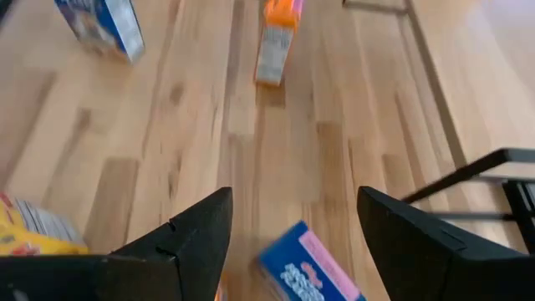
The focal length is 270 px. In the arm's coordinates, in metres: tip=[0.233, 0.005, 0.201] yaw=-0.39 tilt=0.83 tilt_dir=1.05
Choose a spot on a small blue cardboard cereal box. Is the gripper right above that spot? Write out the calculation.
Small blue cardboard cereal box: pixel (296, 257)
Spot straight below the gripper: (254, 253)
Error right in the picture ≈ 0.020 m
Error up in the picture ≈ -0.014 m
Picture right, in the arm's axes = (cos(yaw), sin(yaw)) = (cos(-0.39), sin(-0.39)) = (0.925, -0.380)
Picture up, in the arm's axes = (-sin(yaw), cos(yaw)) = (0.380, 0.925)
Move = error right × picture right + error up × picture up = 0.020 × (0.925, -0.380) + (-0.014) × (0.380, 0.925) = (0.013, -0.021) m
Target = tip + move = (0.233, 0.005) + (0.013, -0.021) = (0.246, -0.016) m
Distance to move = √(0.013² + (-0.021)²) = 0.025 m
Lined up (within 0.02 m)? 0.025 ≥ 0.02, so no
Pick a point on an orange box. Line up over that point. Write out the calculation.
Orange box: pixel (277, 21)
Spot straight below the gripper: (254, 253)
Error right in the picture ≈ 0.009 m
Error up in the picture ≈ 0.234 m
Picture right, in the arm's axes = (cos(yaw), sin(yaw)) = (cos(-0.39), sin(-0.39)) = (0.925, -0.380)
Picture up, in the arm's axes = (-sin(yaw), cos(yaw)) = (0.380, 0.925)
Move = error right × picture right + error up × picture up = 0.009 × (0.925, -0.380) + 0.234 × (0.380, 0.925) = (0.097, 0.213) m
Target = tip + move = (0.233, 0.005) + (0.097, 0.213) = (0.330, 0.218) m
Distance to move = √(0.097² + 0.213²) = 0.234 m
Lined up before the move (within 0.02 m)? 0.234 ≥ 0.02, so no
